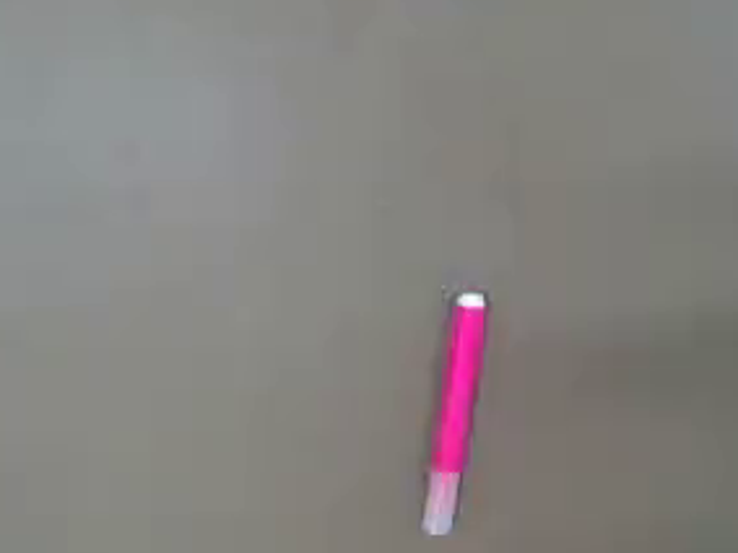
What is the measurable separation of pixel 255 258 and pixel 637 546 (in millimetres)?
259

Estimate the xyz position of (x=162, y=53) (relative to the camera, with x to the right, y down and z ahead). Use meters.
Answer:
(-0.109, -0.118, 0.532)

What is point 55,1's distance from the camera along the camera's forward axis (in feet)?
1.75

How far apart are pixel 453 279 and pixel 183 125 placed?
0.17 meters

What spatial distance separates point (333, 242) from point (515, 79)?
12.7 centimetres

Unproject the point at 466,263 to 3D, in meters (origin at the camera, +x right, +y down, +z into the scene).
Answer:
(0.051, -0.007, 0.535)

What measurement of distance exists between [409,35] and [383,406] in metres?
0.20

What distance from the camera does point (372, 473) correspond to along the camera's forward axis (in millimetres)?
551

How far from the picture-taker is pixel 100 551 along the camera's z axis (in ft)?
1.86

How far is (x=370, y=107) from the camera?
528 millimetres

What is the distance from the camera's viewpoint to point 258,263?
0.54 m

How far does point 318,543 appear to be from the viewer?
558 millimetres

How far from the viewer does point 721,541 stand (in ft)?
1.78

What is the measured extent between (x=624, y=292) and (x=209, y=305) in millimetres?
222

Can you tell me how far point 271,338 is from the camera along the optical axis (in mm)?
546

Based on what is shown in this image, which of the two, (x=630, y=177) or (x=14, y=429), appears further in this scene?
(x=14, y=429)

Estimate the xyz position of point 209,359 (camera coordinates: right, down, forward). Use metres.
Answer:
(-0.087, 0.045, 0.550)

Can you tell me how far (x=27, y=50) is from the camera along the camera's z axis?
53.6 cm

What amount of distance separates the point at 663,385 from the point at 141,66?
12.78 inches

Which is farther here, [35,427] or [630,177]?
[35,427]
